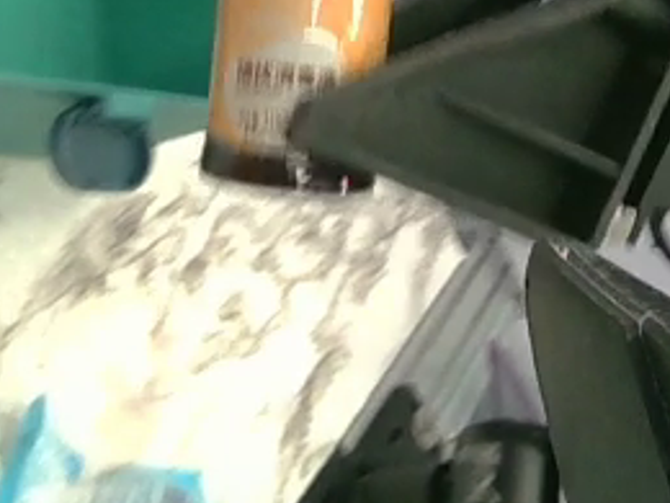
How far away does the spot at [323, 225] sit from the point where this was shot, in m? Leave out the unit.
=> 0.697
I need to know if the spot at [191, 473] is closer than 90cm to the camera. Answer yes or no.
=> yes
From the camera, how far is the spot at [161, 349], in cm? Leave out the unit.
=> 55.1
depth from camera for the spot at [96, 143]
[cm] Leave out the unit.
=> 38.6
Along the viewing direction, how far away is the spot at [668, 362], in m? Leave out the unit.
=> 0.102
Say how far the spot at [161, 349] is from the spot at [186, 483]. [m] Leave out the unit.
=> 0.072
